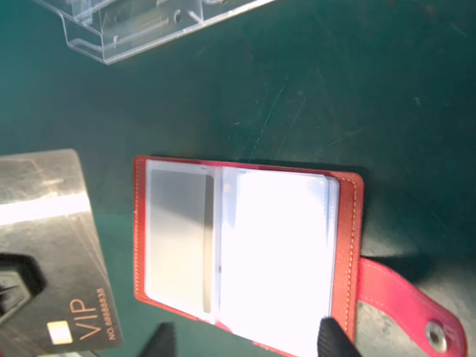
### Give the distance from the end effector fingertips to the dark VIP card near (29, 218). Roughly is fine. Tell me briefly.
Approximately 4 inches.

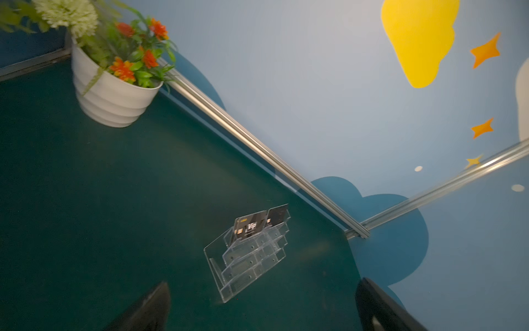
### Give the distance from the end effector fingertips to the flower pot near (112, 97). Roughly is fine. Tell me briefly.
Approximately 14 inches.

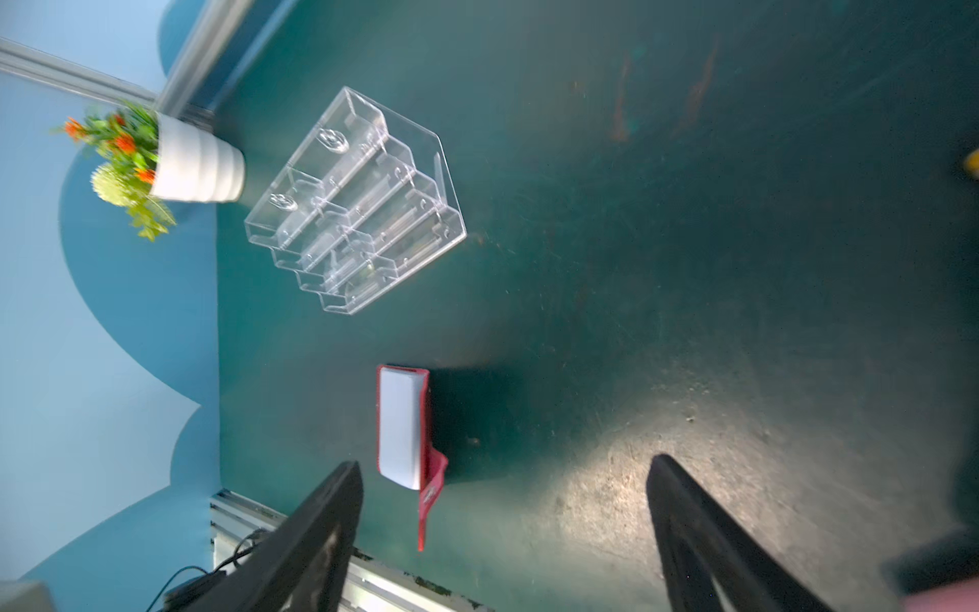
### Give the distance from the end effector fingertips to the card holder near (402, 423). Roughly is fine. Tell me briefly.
Approximately 10 inches.

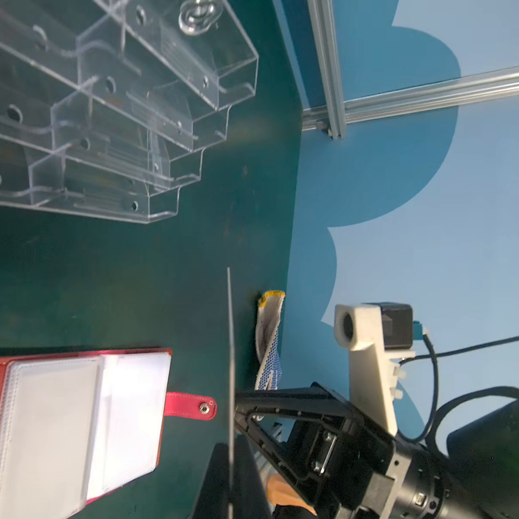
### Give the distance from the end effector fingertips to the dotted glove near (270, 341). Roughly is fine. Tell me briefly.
Approximately 15 inches.

